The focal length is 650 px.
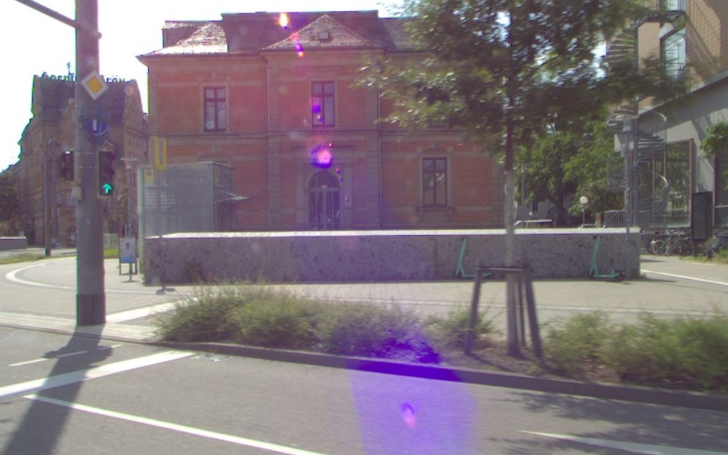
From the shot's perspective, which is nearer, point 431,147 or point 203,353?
point 203,353

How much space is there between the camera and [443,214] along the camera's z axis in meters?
36.5

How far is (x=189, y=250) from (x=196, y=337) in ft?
32.8

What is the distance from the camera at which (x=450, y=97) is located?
7.84 meters

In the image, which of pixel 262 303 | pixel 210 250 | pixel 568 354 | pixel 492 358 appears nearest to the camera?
pixel 568 354

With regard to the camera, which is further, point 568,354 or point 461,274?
point 461,274

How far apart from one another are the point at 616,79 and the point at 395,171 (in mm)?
28191

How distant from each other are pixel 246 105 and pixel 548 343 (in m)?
31.3

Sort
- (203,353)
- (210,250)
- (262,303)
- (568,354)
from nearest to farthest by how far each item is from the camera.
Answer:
(568,354)
(203,353)
(262,303)
(210,250)

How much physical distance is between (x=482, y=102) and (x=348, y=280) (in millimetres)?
11308

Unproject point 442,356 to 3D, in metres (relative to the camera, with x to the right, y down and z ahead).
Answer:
(0.99, 1.55, 8.15)

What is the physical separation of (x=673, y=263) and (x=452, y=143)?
14.6 m

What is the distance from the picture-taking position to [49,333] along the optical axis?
11.3 metres

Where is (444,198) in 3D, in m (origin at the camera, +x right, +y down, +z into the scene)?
(5.09, -1.79, 41.67)

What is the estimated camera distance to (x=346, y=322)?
28.1ft

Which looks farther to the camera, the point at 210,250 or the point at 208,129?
the point at 208,129

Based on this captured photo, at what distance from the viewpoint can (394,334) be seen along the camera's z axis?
899 centimetres

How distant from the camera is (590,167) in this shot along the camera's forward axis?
219 ft

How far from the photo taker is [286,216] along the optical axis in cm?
3591

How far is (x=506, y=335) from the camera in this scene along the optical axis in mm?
9329

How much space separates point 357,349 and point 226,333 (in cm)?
247

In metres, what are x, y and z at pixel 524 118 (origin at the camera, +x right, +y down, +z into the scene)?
(1.77, -1.16, 7.25)

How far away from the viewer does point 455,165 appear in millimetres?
36497
